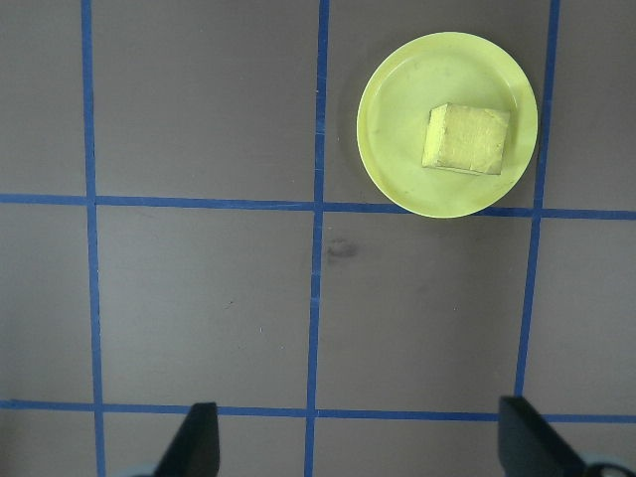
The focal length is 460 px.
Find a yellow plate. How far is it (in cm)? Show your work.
Pixel: (460, 69)
Edge pixels: (381, 190), (512, 59)
Size in pixels = √((512 − 381)² + (190 − 59)²) = 185 px
True size ≈ 18.4 cm
Depth = focal length × true size / size in pixels = 460 × 18.4 / 185 = 45.8 cm
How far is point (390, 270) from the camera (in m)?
0.508
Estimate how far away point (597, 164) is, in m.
0.493
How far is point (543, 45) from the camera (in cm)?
47.4
